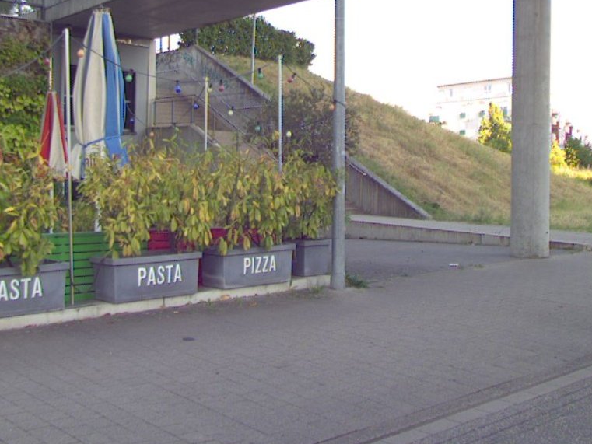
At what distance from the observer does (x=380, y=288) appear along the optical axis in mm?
8962

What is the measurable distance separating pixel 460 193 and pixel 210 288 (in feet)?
52.7

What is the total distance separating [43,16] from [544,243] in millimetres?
15495

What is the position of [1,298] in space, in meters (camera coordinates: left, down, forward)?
(2.50, 0.63, 6.47)

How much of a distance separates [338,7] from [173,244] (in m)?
3.23

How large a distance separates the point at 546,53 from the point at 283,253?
20.7 feet

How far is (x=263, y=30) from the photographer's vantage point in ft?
96.6

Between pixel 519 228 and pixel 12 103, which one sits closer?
pixel 519 228

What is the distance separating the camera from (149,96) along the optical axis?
931 inches

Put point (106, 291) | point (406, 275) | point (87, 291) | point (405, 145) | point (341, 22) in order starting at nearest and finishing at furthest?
point (106, 291), point (87, 291), point (341, 22), point (406, 275), point (405, 145)

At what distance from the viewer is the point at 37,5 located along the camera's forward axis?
2176 centimetres

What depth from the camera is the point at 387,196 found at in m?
21.0

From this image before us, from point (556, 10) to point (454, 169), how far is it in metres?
13.5

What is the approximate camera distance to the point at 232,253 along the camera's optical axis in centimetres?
816

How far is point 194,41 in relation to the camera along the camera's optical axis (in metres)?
27.5

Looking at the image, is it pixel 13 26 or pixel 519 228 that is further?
pixel 13 26

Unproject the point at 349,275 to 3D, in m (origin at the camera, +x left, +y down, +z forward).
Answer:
(-0.64, 0.61, 9.42)

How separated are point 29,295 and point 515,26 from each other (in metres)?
9.05

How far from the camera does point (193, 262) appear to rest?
25.6 ft

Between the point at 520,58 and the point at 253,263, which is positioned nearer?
the point at 253,263

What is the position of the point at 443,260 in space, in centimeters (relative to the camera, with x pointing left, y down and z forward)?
(-222, 54, 1178)

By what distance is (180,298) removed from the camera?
782 cm

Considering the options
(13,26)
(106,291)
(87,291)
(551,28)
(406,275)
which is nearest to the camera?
(106,291)
